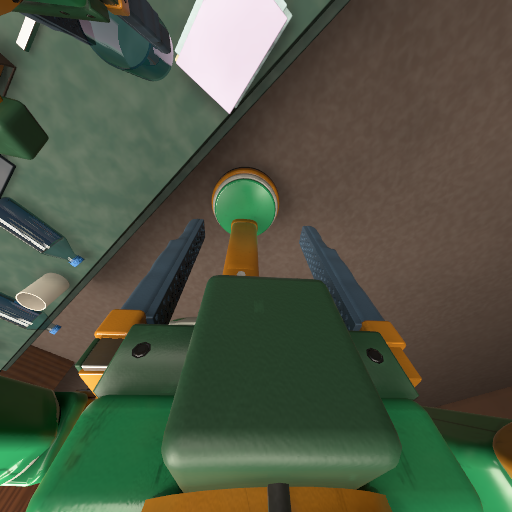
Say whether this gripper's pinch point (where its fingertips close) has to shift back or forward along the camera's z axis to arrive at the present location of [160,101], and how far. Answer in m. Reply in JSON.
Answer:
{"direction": "forward", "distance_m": 0.249}

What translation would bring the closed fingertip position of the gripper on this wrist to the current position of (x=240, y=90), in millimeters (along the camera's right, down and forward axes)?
(-28, -299, 213)

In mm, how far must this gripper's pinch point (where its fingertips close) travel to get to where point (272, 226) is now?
1257

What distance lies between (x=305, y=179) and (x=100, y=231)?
108.9cm

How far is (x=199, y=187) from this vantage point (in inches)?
49.15

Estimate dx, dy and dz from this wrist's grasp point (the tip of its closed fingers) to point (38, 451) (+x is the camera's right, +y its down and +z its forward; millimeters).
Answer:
(-191, 195, 8)

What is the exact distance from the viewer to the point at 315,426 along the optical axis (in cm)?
2.6

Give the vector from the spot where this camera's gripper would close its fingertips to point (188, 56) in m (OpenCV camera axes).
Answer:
(-0.119, -0.337, 0.186)

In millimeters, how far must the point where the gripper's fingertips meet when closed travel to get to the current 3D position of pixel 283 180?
1173

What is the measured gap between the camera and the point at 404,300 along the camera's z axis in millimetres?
1840

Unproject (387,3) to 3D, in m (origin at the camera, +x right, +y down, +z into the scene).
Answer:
(0.566, -1.087, 0.849)

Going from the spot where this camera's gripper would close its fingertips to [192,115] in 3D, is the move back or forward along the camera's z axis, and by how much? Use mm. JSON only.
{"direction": "forward", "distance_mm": 263}

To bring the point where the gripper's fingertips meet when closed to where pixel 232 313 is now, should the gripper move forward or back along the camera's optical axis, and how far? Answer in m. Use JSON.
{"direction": "back", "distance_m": 0.127}

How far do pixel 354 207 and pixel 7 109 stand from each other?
1494mm

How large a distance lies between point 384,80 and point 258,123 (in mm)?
654

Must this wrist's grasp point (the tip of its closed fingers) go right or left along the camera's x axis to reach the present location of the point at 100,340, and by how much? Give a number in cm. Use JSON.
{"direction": "left", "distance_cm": 4.9}

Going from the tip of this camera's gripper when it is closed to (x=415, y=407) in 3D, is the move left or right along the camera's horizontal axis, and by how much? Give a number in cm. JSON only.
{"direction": "right", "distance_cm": 4.1}

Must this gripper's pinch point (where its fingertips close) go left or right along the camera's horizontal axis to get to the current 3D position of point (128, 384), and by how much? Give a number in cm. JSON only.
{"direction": "left", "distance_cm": 2.8}

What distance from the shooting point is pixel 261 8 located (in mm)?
325

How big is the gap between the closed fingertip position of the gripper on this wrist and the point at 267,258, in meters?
1.389
